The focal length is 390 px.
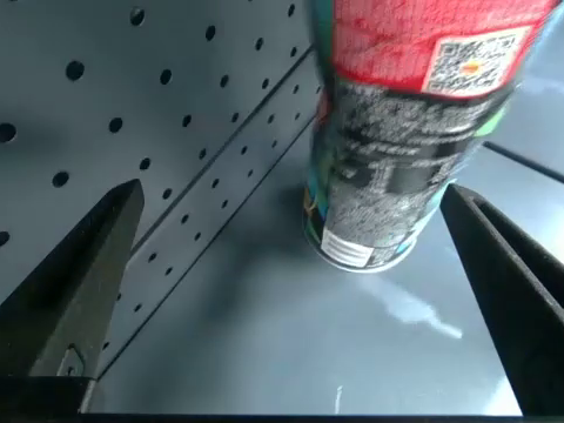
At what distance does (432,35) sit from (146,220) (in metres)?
0.126

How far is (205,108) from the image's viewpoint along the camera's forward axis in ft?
0.520

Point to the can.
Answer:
(415,129)

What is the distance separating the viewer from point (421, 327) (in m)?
0.204

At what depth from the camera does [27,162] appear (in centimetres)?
10.3

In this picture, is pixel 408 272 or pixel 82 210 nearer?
pixel 82 210

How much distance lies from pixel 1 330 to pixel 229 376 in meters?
0.143

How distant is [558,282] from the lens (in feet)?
0.287

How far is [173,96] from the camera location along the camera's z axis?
139 millimetres

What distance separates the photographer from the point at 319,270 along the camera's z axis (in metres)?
0.218

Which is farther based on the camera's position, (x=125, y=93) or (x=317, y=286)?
(x=317, y=286)

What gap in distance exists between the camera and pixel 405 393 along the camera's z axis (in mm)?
191

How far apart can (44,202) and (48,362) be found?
0.200 feet

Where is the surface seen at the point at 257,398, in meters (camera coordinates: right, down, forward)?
(-0.012, 0.093, 0.192)

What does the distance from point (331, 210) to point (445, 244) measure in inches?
3.93

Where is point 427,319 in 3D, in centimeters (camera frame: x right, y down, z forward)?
(7.6, 5.6, 20.5)

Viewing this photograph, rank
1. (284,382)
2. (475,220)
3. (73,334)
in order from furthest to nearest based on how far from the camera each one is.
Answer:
(284,382), (475,220), (73,334)

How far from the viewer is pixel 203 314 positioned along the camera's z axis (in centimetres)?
21.0
